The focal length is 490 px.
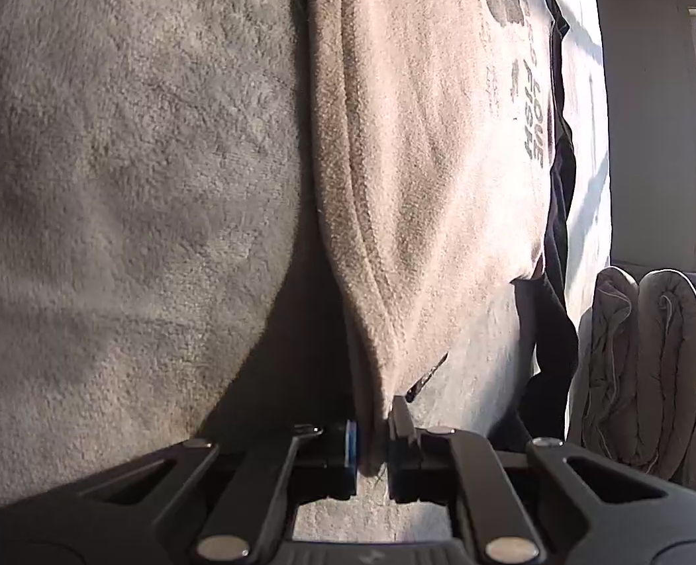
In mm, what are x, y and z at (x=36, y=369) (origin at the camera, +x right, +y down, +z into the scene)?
(-55, 15, 73)

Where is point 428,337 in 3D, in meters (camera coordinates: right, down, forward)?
(0.028, 0.019, 0.170)

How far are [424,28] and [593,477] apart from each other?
16.0 centimetres

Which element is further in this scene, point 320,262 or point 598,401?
point 598,401

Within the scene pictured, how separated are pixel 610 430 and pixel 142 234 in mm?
1084

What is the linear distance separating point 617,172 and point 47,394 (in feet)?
8.514

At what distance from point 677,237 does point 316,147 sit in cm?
252.5

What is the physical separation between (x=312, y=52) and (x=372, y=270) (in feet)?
0.211

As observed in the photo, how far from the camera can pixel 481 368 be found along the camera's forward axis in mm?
282

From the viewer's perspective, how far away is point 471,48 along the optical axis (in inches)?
8.26

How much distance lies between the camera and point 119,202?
87mm

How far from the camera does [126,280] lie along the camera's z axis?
0.293 ft

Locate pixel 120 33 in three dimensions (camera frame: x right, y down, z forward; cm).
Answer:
(-4.5, -4.9, 8.2)

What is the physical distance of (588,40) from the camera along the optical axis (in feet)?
2.915

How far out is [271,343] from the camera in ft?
0.412

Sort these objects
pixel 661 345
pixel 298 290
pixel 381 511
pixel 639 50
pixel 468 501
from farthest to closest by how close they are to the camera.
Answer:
pixel 639 50
pixel 661 345
pixel 381 511
pixel 298 290
pixel 468 501

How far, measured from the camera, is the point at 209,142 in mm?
104

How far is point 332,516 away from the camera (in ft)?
0.500

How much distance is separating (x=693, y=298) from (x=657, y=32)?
6.328ft

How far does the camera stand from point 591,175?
841 millimetres

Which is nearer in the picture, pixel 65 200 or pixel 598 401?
pixel 65 200

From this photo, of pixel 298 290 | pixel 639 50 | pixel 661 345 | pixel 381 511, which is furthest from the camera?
pixel 639 50

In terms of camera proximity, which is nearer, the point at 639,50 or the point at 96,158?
the point at 96,158
